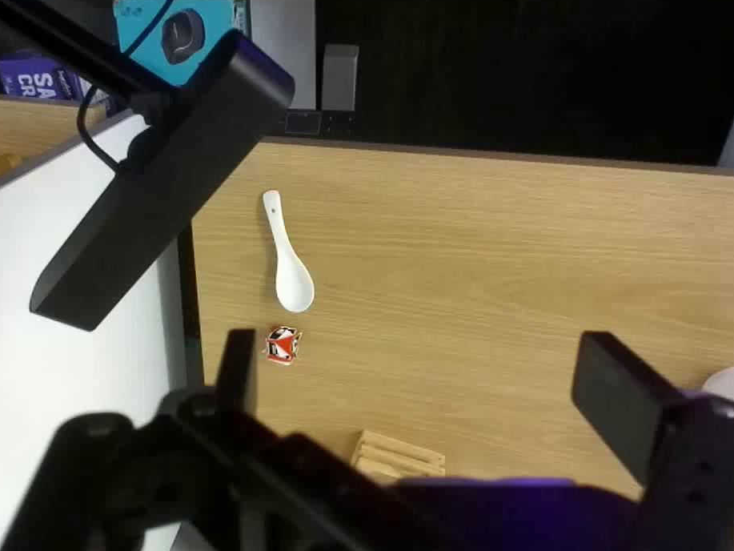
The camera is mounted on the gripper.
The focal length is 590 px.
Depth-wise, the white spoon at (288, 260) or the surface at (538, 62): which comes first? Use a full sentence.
The nearer to the camera, of the white spoon at (288, 260) and the surface at (538, 62), is the white spoon at (288, 260).
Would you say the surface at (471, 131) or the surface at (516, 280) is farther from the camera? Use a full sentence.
Of the pair the surface at (471, 131) and the surface at (516, 280), the one farther out is the surface at (471, 131).
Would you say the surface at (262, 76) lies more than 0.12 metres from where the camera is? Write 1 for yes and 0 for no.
1
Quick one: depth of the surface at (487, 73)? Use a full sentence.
The distance from the camera to the surface at (487, 73) is 1.294 metres.
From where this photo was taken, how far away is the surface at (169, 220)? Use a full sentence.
The z-distance from the camera to the surface at (169, 220) is 0.273 metres.
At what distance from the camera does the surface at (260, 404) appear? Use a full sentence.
The surface at (260, 404) has a depth from the camera of 0.782 metres.
